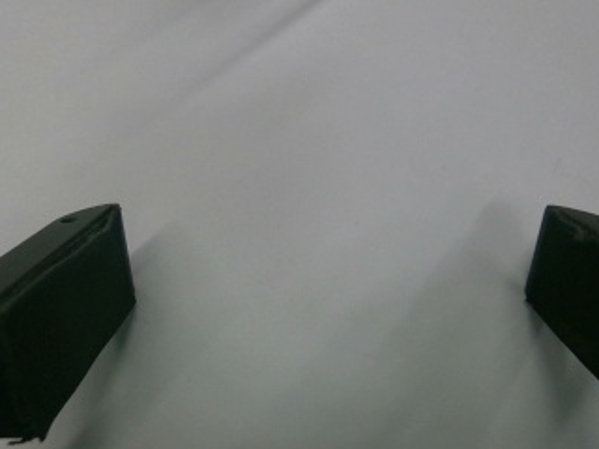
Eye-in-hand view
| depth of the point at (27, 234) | 10 centimeters |
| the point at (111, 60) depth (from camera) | 13 centimeters |
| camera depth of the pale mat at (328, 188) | 11 centimeters |
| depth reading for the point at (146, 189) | 11 centimeters |
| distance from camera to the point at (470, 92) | 12 centimeters |
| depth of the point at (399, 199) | 11 centimeters |
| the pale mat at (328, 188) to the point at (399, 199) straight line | 2 centimeters |
